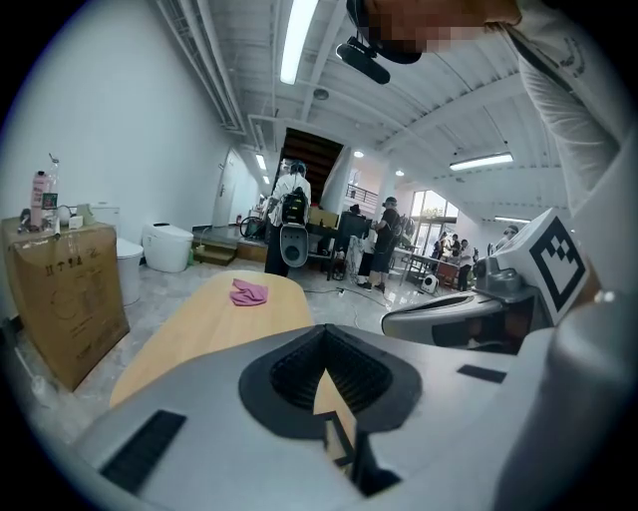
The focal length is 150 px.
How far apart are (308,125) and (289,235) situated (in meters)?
2.21

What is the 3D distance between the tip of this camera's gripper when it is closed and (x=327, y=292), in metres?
1.90

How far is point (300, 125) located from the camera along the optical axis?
226.5 cm

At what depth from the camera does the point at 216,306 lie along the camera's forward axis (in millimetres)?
467

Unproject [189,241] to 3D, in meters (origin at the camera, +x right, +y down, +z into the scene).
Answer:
(-1.542, -0.127, 1.410)

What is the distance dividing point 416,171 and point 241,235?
171.72 inches

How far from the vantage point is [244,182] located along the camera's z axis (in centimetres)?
473.2

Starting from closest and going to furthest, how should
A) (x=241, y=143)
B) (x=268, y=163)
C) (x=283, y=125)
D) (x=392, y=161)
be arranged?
(x=283, y=125) < (x=392, y=161) < (x=241, y=143) < (x=268, y=163)

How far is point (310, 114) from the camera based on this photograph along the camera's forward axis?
7.096 ft

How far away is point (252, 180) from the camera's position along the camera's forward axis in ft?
17.25

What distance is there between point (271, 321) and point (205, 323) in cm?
21.6

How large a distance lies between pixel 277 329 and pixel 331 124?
10.701ft

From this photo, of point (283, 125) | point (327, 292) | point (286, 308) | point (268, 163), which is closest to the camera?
point (286, 308)

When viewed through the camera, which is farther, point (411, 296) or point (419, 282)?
point (419, 282)

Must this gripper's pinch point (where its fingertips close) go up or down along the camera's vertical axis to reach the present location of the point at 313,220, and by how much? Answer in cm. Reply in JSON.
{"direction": "up", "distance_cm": 62.6}

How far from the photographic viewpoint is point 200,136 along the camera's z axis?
66.17 inches

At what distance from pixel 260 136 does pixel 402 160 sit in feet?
10.50

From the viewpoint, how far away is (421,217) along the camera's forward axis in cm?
525.3

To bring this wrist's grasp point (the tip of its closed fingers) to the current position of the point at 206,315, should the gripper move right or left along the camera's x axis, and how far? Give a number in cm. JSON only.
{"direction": "left", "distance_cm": 39.2}

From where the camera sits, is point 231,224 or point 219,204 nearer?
point 219,204

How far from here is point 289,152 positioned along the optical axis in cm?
304.8

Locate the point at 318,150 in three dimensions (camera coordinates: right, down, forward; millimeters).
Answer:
(-100, -2293, 3012)

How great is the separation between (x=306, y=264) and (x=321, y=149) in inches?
102.20

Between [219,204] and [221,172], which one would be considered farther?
[219,204]

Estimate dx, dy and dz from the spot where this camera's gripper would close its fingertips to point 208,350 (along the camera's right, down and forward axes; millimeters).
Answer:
(-296, 197, 176)

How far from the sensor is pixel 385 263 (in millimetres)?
2321

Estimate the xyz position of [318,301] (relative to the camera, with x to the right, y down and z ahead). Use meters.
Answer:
(-0.050, 0.564, 1.644)
